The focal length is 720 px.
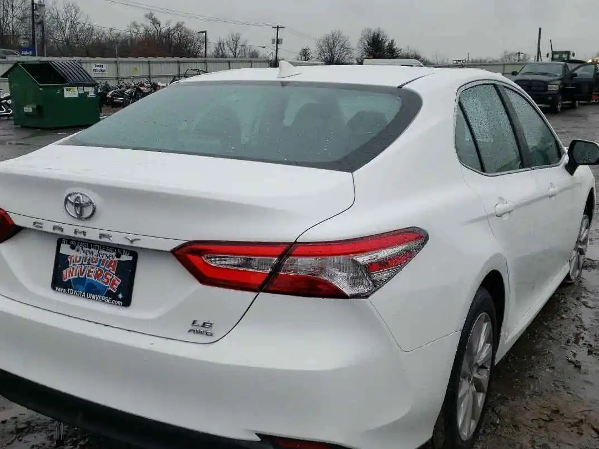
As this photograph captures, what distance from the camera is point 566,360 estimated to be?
4.23m

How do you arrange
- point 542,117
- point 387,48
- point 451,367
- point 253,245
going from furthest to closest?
1. point 387,48
2. point 542,117
3. point 451,367
4. point 253,245

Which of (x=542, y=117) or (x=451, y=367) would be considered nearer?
(x=451, y=367)

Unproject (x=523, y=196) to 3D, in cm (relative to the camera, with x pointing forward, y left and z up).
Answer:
(351, -108, 13)

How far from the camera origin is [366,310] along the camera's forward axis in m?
2.16

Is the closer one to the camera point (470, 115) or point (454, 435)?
point (454, 435)

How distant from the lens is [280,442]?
2.14 meters

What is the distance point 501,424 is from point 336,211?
178 cm

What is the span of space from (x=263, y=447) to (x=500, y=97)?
2461mm

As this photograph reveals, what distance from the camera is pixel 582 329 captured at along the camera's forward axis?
15.6 feet

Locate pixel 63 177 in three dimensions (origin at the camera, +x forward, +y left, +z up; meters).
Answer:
(2.45, 0.81, 0.16)

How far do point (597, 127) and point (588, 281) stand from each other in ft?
58.2

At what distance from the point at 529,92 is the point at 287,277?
25566mm

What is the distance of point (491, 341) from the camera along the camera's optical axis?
3135mm

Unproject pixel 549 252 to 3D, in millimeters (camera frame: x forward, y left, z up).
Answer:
(4144, -1430, -161)

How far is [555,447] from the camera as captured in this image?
322 centimetres

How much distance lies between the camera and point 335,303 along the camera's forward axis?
212cm

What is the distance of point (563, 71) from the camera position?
28.0 metres

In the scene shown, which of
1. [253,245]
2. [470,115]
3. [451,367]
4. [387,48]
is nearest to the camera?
[253,245]

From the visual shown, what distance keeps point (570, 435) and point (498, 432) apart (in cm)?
33

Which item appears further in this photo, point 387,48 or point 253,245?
point 387,48

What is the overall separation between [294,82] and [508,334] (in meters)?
1.55

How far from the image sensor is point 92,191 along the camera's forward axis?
2353 millimetres
